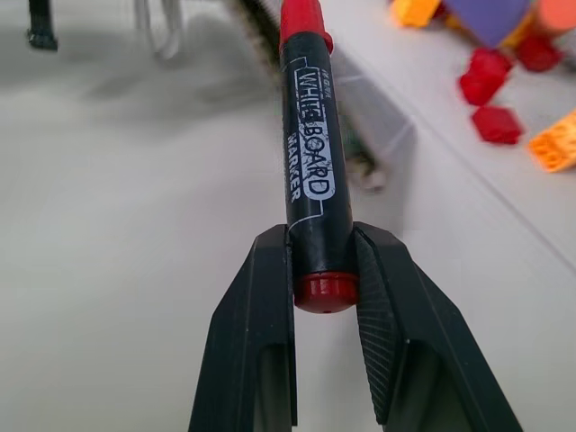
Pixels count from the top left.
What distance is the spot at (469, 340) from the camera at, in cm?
Approximately 6.1 cm.

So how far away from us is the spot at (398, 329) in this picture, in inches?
Approximately 2.4 in.

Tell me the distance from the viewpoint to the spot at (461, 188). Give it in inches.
Approximately 9.7 in.

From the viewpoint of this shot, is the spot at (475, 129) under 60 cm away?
Yes.

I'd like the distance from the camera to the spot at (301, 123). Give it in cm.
Approximately 10.7 cm.

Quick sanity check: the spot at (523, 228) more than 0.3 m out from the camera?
No.

